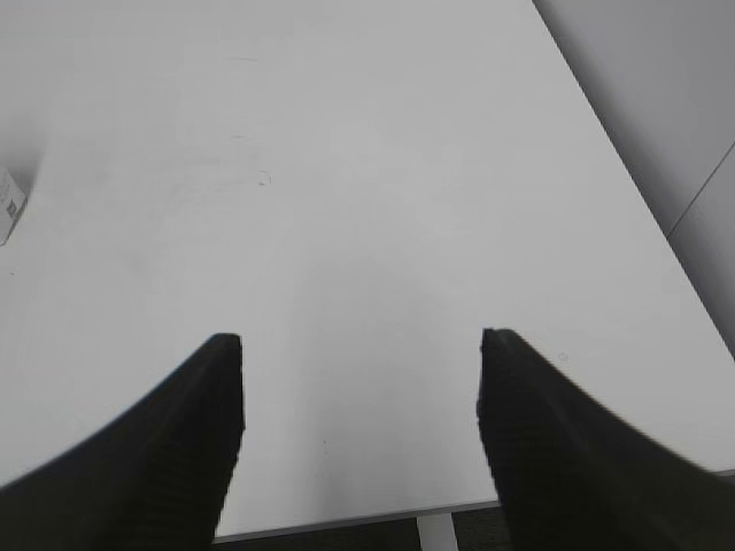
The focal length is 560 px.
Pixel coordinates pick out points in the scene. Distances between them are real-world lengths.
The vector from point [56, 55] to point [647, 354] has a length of 22.7 inches.
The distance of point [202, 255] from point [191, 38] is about 10.8 inches.
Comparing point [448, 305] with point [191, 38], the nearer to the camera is point [448, 305].
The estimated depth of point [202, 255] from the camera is 16.5 inches.
